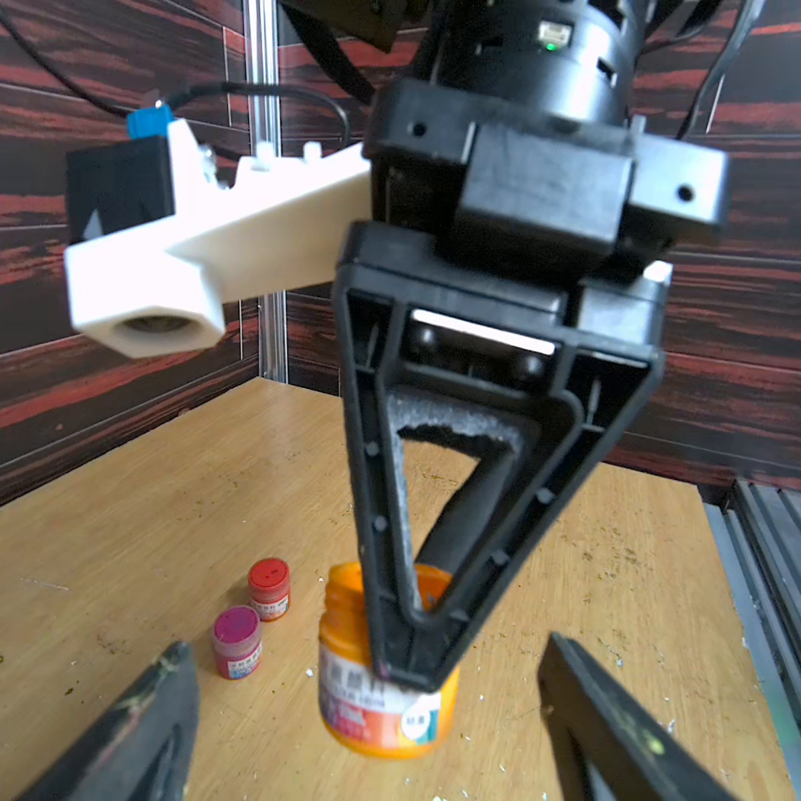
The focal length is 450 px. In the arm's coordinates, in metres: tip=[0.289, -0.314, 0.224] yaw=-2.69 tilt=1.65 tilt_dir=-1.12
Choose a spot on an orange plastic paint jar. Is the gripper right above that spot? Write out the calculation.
Orange plastic paint jar: at (391, 714)
Where the gripper would land: (364, 665)
Offset right in the picture ~ 0.006 m
Offset up in the picture ~ -0.003 m
Picture right, in the arm's axes = (cos(yaw), sin(yaw)) = (cos(-2.69), sin(-2.69)) = (-0.900, -0.436)
Picture up, in the arm's axes = (-sin(yaw), cos(yaw)) = (0.436, -0.900)
Move = offset right * picture right + offset up * picture up = 0.006 * (-0.900, -0.436) + (-0.003) * (0.436, -0.900) = (-0.007, 0.000) m
Target = tip + move = (0.289, -0.314) + (-0.007, 0.000) = (0.282, -0.314) m
Distance to move = sqrt((-0.007)**2 + 0.000**2) = 0.007 m
Lined up (within 0.02 m)? 0.007 < 0.02, so yes
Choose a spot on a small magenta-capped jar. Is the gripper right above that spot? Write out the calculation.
Small magenta-capped jar: at (237, 641)
Where the gripper would land: (364, 665)
Offset right in the picture ~ -0.082 m
Offset up in the picture ~ 0.156 m
Picture right, in the arm's axes = (cos(yaw), sin(yaw)) = (cos(-2.69), sin(-2.69)) = (-0.900, -0.436)
Picture up, in the arm's axes = (-sin(yaw), cos(yaw)) = (0.436, -0.900)
Move = offset right * picture right + offset up * picture up = -0.082 * (-0.900, -0.436) + 0.156 * (0.436, -0.900) = (0.142, -0.105) m
Target = tip + move = (0.289, -0.314) + (0.142, -0.105) = (0.431, -0.419) m
Distance to move = sqrt(0.142**2 + (-0.105)**2) = 0.177 m
Lined up (within 0.02 m)? 0.177 >= 0.02, so no
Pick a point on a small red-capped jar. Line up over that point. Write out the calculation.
Small red-capped jar: at (270, 589)
Where the gripper would land: (364, 665)
Offset right in the picture ~ -0.069 m
Offset up in the picture ~ 0.204 m
Picture right, in the arm's axes = (cos(yaw), sin(yaw)) = (cos(-2.69), sin(-2.69)) = (-0.900, -0.436)
Picture up, in the arm's axes = (-sin(yaw), cos(yaw)) = (0.436, -0.900)
Move = offset right * picture right + offset up * picture up = -0.069 * (-0.900, -0.436) + 0.204 * (0.436, -0.900) = (0.151, -0.154) m
Target = tip + move = (0.289, -0.314) + (0.151, -0.154) = (0.440, -0.468) m
Distance to move = sqrt(0.151**2 + (-0.154)**2) = 0.216 m
Already lined up (within 0.02 m)? 0.216 >= 0.02, so no
